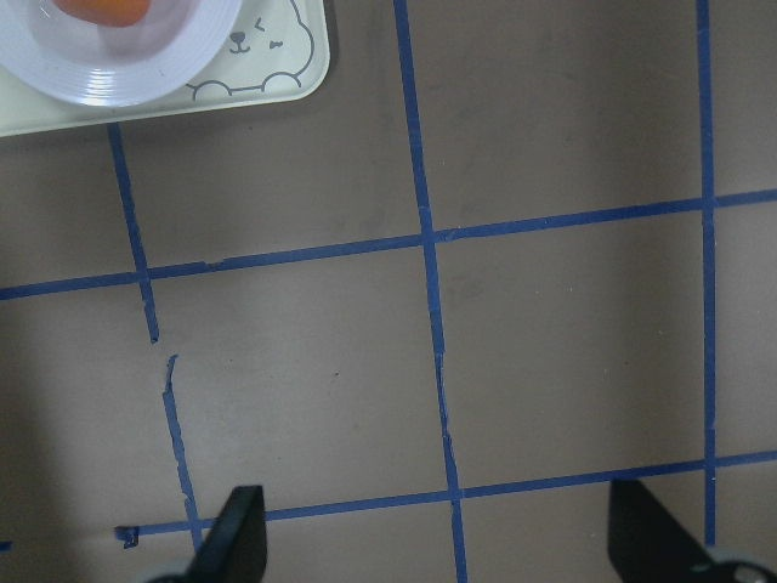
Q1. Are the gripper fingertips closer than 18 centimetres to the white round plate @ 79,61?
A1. No.

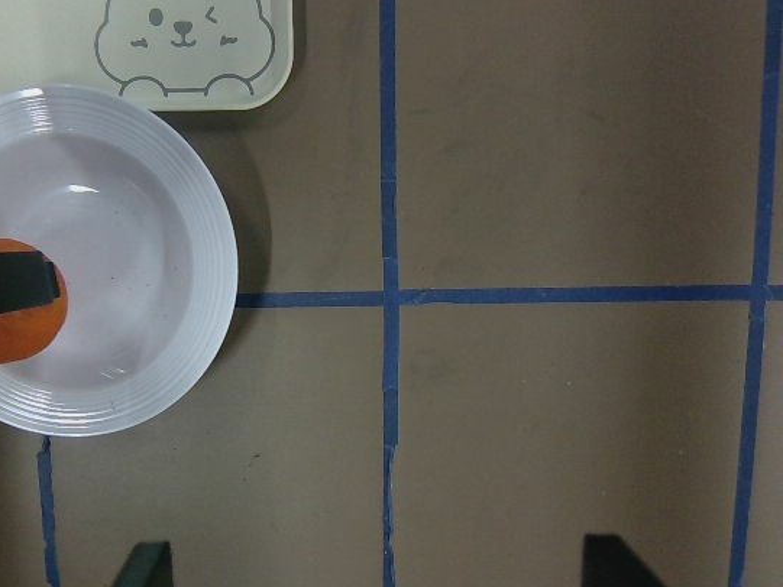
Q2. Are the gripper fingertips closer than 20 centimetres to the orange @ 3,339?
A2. No.

